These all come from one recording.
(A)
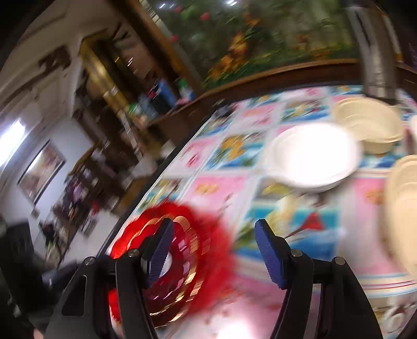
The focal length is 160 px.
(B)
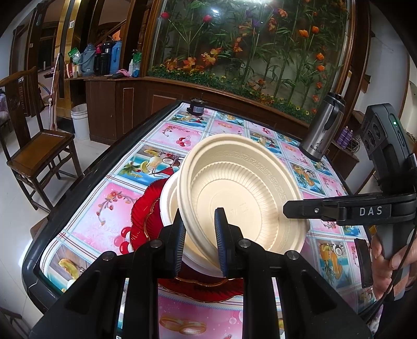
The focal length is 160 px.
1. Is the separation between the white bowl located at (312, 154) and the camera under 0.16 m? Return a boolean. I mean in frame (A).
false
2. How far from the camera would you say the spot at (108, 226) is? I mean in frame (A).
2.120 m, roughly.
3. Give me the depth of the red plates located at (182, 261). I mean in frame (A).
I'd say 0.199 m.
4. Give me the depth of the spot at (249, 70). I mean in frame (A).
It's about 1.036 m away.
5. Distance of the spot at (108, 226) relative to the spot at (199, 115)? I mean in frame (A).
The distance is about 2.185 m.
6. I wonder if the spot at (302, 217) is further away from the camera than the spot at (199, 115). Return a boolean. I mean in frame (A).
false
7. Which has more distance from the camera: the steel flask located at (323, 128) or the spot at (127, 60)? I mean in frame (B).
Farther: the spot at (127, 60)
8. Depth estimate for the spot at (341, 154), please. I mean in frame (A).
0.167 m.
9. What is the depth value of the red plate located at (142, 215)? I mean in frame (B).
Roughly 0.196 m from the viewpoint.
